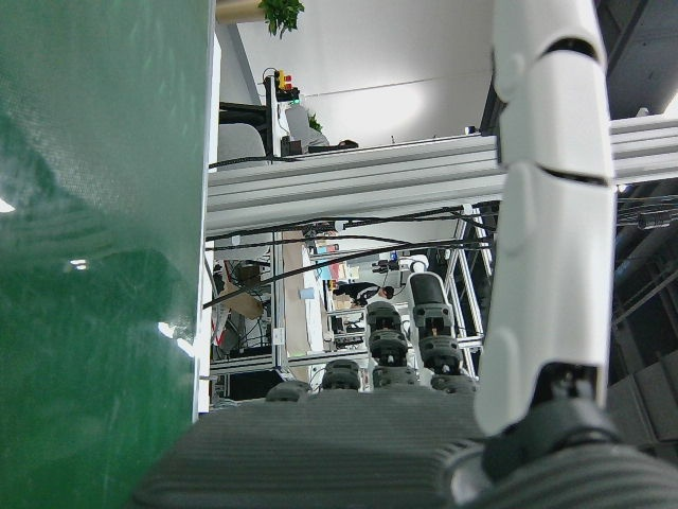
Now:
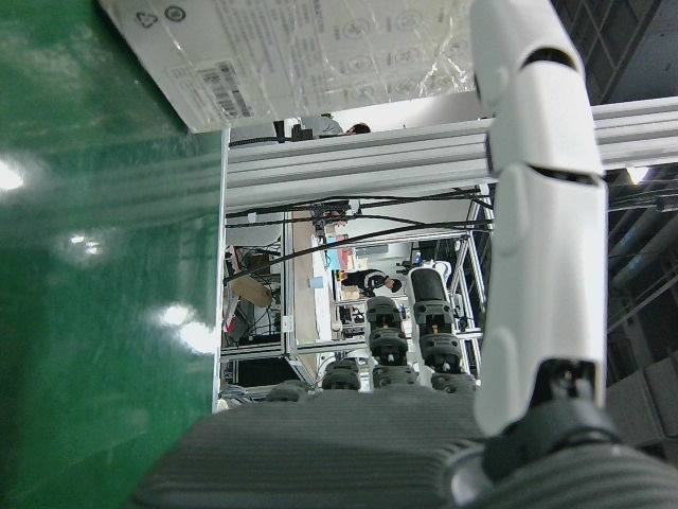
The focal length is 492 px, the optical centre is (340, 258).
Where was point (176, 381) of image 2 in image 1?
[154, 428]
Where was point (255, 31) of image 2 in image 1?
moved
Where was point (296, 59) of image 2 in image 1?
moved
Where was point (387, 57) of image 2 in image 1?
moved
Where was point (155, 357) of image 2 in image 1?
[130, 408]
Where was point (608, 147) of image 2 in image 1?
hidden
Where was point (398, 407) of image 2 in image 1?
on the gripper
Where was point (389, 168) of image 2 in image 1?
[375, 189]
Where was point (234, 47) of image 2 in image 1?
moved
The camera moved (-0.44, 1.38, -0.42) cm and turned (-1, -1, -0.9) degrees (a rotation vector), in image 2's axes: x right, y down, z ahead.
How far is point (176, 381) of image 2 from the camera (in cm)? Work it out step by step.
Same point in image 1: (154, 428)
Lens distortion: small
Without the rotation = (154, 428) rotated by (1, 1, 0.9) degrees = (162, 415)
Parallax in y = 415 - 381 = 34 px
Pixels from centre = 415 - 258 = 157 px
Depth = (focal length * move down - pixels from centre * move ahead) / parallax = (492 * 1.38 - 157 * (-0.42)) / 34 = (678.96 - (-65.94)) / 34 = 744.9 / 34 = 21.9 cm
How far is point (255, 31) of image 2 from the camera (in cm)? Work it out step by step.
Same point in image 1: it moved, so can't triangulate
Depth by eye: about 19.3 cm
